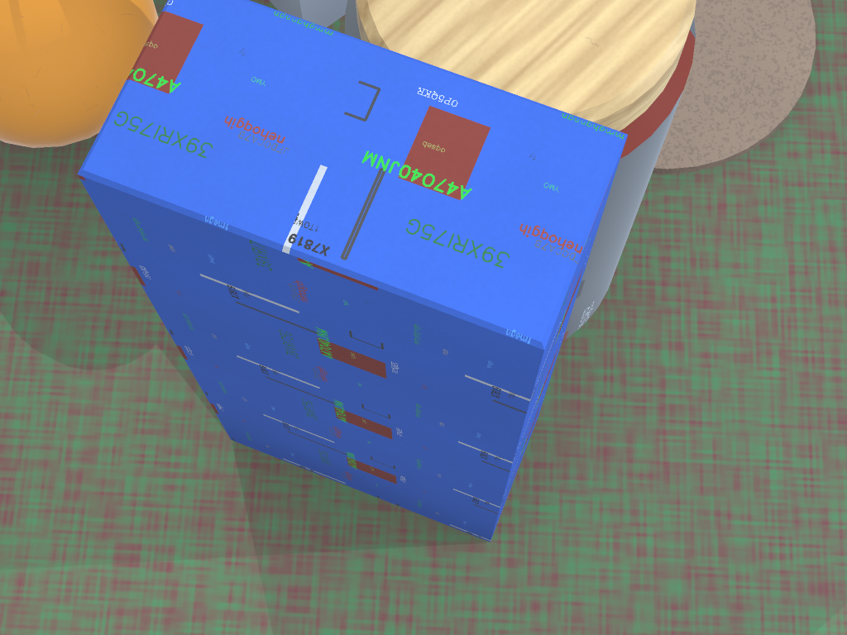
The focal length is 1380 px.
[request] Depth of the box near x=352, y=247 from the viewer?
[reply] Seen from the camera, the box near x=352, y=247 lies at a depth of 8.5 inches.
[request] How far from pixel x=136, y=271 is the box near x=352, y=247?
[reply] The distance from the box near x=352, y=247 to pixel x=136, y=271 is 2.5 inches.
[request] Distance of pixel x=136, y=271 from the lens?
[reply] From the lens, pixel x=136, y=271 is about 10.4 inches away.
